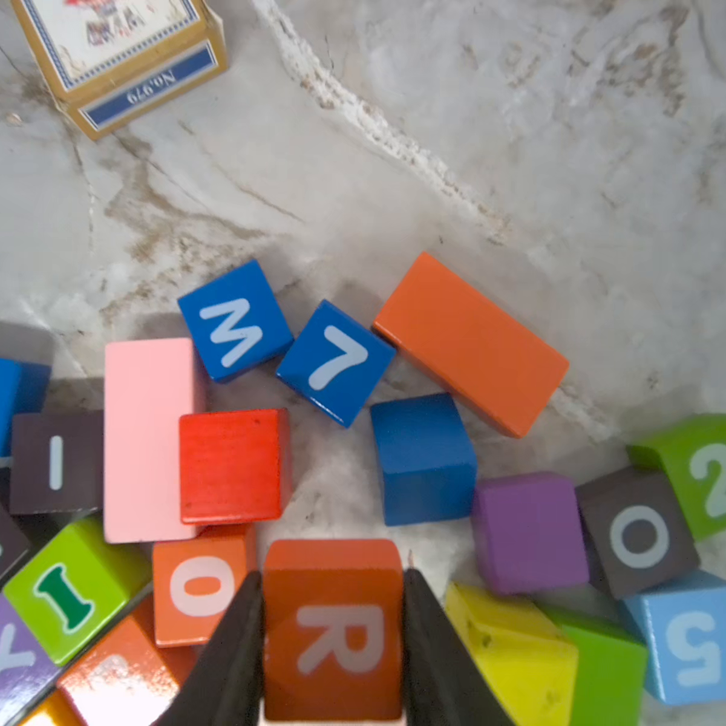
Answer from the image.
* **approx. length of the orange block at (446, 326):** 6 centimeters
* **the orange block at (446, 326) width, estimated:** 3 centimeters
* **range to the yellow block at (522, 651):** 11 centimeters
